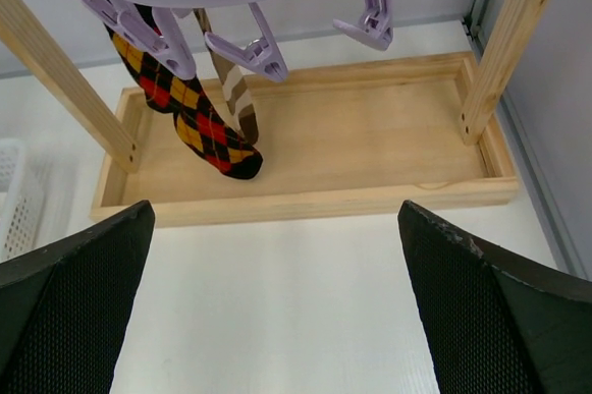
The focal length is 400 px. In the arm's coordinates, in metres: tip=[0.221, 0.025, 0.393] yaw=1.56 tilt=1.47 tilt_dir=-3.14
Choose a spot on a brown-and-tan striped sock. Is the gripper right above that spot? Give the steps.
Brown-and-tan striped sock: at (239, 94)
Where the gripper would land: (326, 353)
Offset right in the image: about -0.086 m
Offset up in the image: about 0.284 m
Image right, in the arm's axes = (cos(yaw), sin(yaw)) = (cos(1.56), sin(1.56)) = (0.011, 1.000)
Image up, in the arm's axes = (-sin(yaw), cos(yaw)) = (-1.000, 0.011)
Move = offset right * image right + offset up * image up = -0.086 * (0.011, 1.000) + 0.284 * (-1.000, 0.011) = (-0.285, -0.083) m
New position = tip + move = (0.221, 0.025) + (-0.285, -0.083) = (-0.064, -0.058) m
Distance to move = sqrt((-0.285)^2 + (-0.083)^2) = 0.297 m
Lined up (within 0.02 m)? 0.297 >= 0.02, so no
